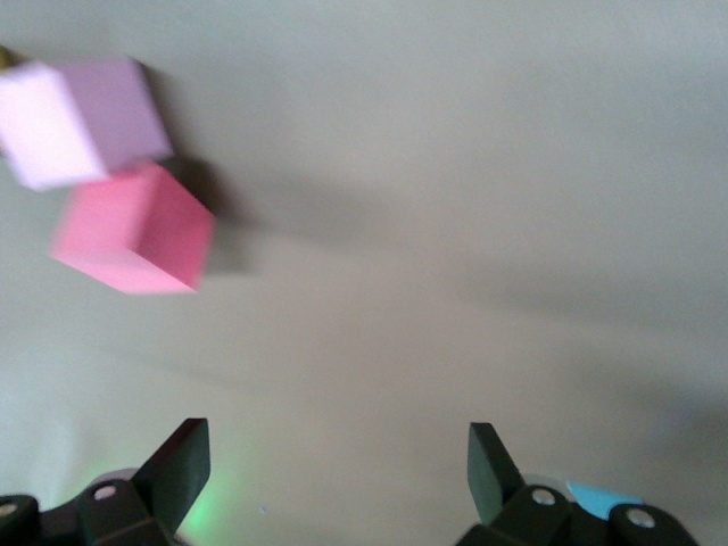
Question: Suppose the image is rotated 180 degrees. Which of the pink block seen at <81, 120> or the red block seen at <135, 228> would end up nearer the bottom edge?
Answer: the pink block

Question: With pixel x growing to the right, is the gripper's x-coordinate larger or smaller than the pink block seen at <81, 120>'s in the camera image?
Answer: larger

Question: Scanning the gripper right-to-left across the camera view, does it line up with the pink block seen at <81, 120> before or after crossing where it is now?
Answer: after

